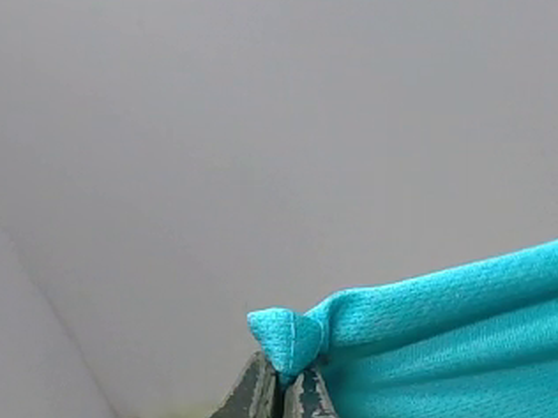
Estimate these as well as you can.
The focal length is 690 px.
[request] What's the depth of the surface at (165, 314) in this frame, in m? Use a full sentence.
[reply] The distance between the lens and the surface at (165, 314) is 0.858 m.
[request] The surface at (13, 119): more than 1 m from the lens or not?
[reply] No
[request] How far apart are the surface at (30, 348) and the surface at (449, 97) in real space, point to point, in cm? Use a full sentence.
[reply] The surface at (30, 348) and the surface at (449, 97) sit about 52.9 cm from each other.
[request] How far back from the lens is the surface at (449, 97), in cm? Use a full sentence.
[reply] The distance from the camera to the surface at (449, 97) is 75.5 cm.
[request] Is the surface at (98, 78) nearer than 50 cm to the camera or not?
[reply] No
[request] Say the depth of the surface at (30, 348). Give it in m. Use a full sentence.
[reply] The camera sees the surface at (30, 348) at a depth of 0.754 m.
